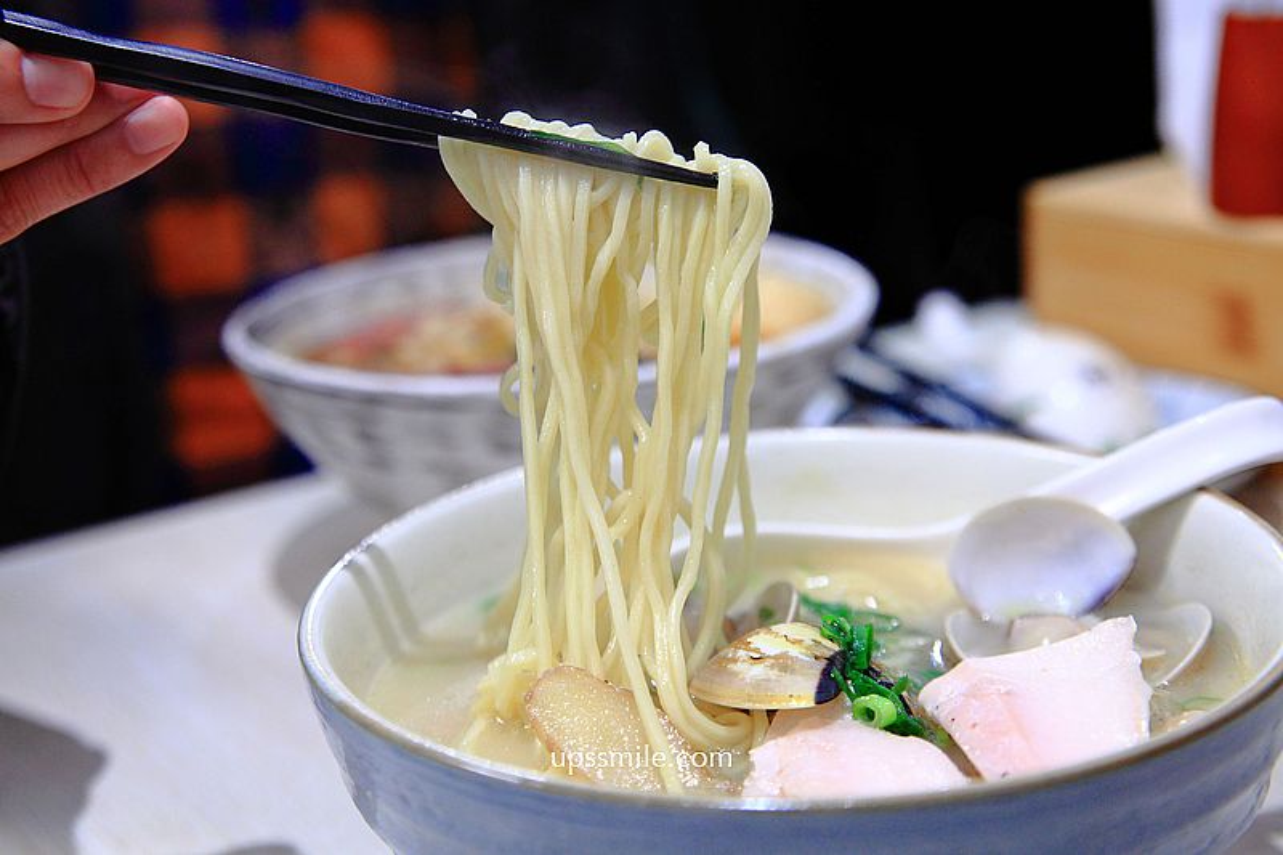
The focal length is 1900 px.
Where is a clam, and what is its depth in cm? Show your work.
Position in the image: (1153, 636)
Edges: (945, 632), (1208, 636)
Span in pixels = sqrt((1208 - 945)^2 + (636 - 632)^2) = 263 px
True span: about 5.9 cm
Distance = focal length * true span / span in pixels = 1900 * 5.9 / 263 = 42.6 cm
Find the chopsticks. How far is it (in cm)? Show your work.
Position in the image: (914, 393)
Edges: (836, 364), (1036, 437)
Span in pixels = sqrt((1036 - 836)^2 + (437 - 364)^2) = 213 px
True span: about 7.0 cm
Distance = focal length * true span / span in pixels = 1900 * 7.0 / 213 = 62.4 cm
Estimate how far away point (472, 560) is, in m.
0.452
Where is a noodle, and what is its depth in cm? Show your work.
Position in the image: (600, 413)
Edges: (590, 129), (667, 788)
Span in pixels = sqrt((667 - 590)^2 + (788 - 129)^2) = 663 px
True span: about 14.5 cm
Distance = focal length * true span / span in pixels = 1900 * 14.5 / 663 = 41.6 cm
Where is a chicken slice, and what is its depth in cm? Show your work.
Position in the image: (1046, 703)
Edges: (940, 724), (1145, 682)
Span in pixels = sqrt((1145 - 940)^2 + (724 - 682)^2) = 209 px
True span: about 4.1 cm
Distance = focal length * true span / span in pixels = 1900 * 4.1 / 209 = 37.3 cm
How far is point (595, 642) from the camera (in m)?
0.415
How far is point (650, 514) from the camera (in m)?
0.420
